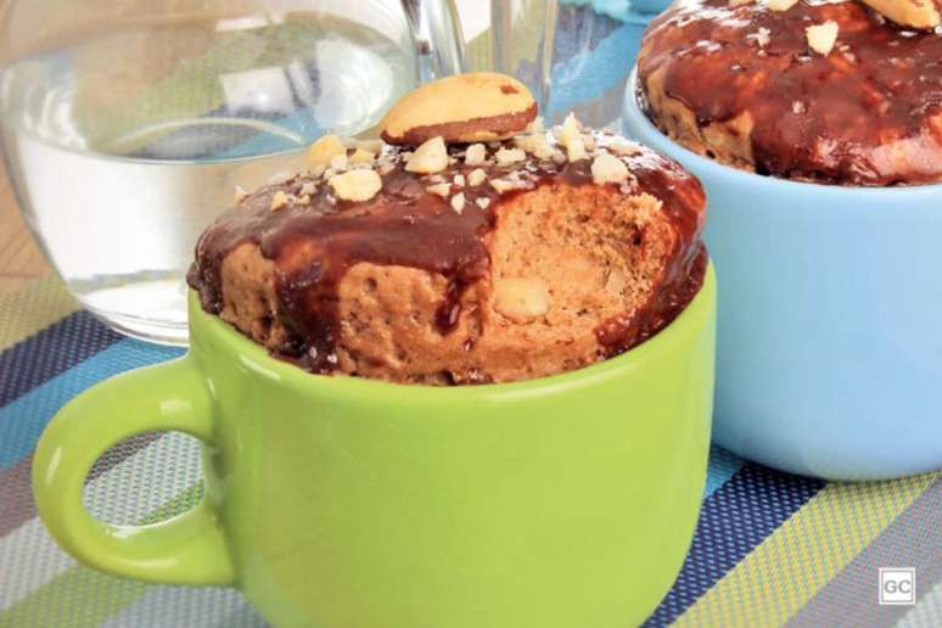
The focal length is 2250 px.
will need to grip the chopped nut piece at <521, 298>, how wide is it
(Unit: cm) Tell me briefly.

Around 1.0 cm, I'd say.

will need to grip the whole brazil nut at <461, 111>, how wide is it
(Unit: cm) Tell me briefly.

Around 1.4 cm, I'd say.

Whats the length of the whole brazil nut at <461, 111>
(Unit: cm) Tell me briefly.

Estimated 3.1 cm.

distance from camera to the cake in mug at <459, 245> in cm? Tell me briefly.

Close to 42.2 cm.

